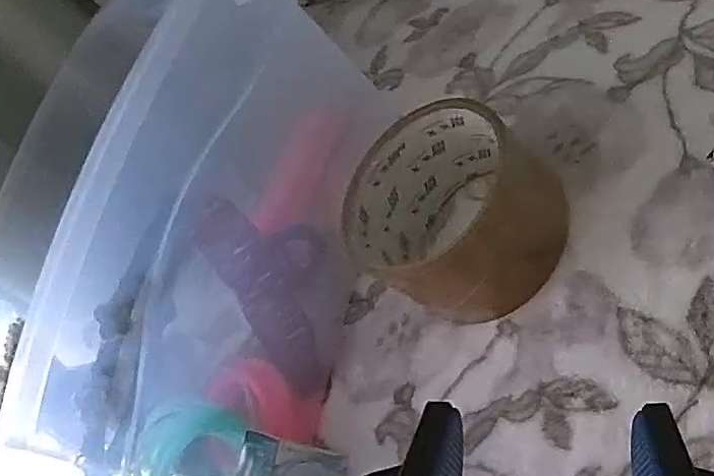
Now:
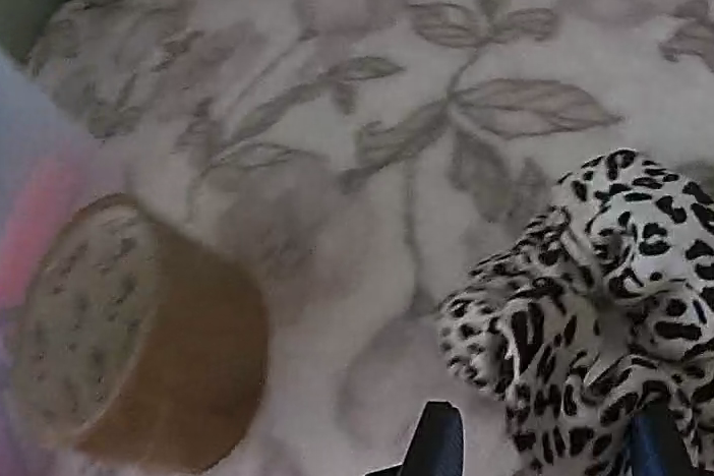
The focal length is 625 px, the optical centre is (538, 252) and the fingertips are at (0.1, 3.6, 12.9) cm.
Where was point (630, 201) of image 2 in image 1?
out of view
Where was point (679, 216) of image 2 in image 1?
out of view
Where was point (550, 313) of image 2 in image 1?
out of view
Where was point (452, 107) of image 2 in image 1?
[685, 39]
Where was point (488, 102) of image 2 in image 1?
[711, 34]
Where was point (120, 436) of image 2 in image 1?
[451, 278]
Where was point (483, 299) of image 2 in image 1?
out of view
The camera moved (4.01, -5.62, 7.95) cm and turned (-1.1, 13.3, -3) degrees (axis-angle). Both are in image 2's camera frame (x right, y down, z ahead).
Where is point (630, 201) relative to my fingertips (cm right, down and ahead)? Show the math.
Match in image 1: out of view, so can't triangulate
Depth by eye ≈ 13.3 cm
Right of the camera = (x − centre x) × depth ÷ focal length = (630 − 538) × 13.3 ÷ 625 = 2.0 cm
Down from the camera = (y − centre y) × depth ÷ focal length = (201 − 252) × 13.3 ÷ 625 = -1.1 cm
Offset = (right, down, depth) − fingertips = (2.0, -1.1, 13.3) − (0.1, 3.6, 12.9) = (1.9, -4.7, 0.4) cm
Would closing now pinch that exact spot? no
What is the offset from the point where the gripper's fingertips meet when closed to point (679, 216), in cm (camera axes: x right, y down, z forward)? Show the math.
Match in image 1: out of view, so can't triangulate
Depth by eye ≈ 12.9 cm
Right of the camera = (x − centre x) × depth ÷ focal length = (679 − 538) × 12.9 ÷ 625 = 2.9 cm
Down from the camera = (y − centre y) × depth ÷ focal length = (216 − 252) × 12.9 ÷ 625 = -0.7 cm
Offset = (right, down, depth) − fingertips = (2.9, -0.7, 12.9) − (0.1, 3.6, 12.9) = (2.8, -4.3, 0.0) cm
Would closing now pinch that exact spot? no
